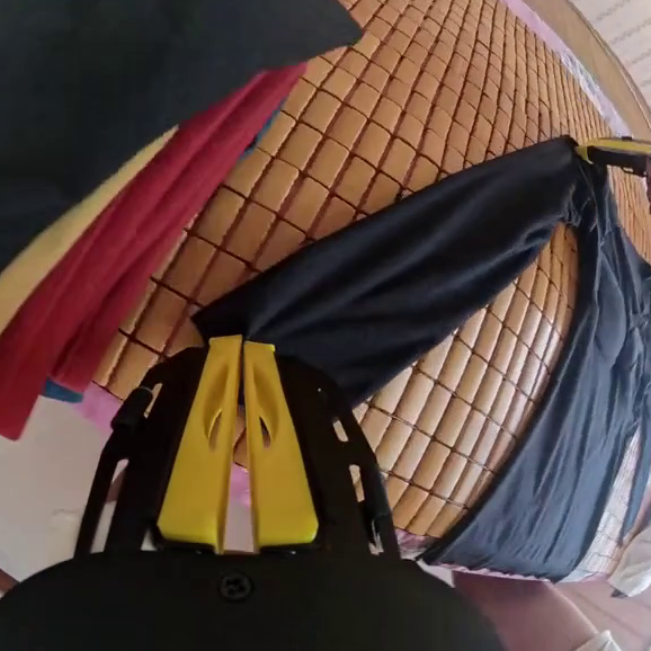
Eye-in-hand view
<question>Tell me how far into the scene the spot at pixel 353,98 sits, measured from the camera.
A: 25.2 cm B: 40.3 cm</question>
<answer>A: 25.2 cm</answer>
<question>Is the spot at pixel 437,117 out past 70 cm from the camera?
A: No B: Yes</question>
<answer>A: No</answer>
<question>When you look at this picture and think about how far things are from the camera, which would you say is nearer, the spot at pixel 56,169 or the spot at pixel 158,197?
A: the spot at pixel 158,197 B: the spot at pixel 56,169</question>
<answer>B: the spot at pixel 56,169</answer>
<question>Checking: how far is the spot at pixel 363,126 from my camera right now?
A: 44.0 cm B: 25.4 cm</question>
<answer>B: 25.4 cm</answer>
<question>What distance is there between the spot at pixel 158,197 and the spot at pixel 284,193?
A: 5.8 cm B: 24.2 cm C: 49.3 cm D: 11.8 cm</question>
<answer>D: 11.8 cm</answer>
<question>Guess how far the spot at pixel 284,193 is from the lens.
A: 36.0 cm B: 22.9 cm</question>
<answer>B: 22.9 cm</answer>
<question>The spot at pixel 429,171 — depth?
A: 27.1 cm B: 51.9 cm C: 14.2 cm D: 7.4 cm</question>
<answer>A: 27.1 cm</answer>
